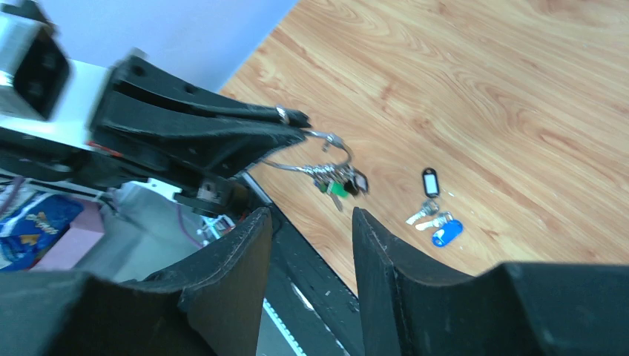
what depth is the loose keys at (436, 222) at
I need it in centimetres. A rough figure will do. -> 47 cm
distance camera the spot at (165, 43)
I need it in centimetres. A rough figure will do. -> 64 cm
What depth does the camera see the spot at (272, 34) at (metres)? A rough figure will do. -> 0.71 m
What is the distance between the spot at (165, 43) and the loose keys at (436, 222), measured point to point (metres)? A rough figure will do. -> 0.61 m
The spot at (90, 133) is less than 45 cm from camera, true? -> yes
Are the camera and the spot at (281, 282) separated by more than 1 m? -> no
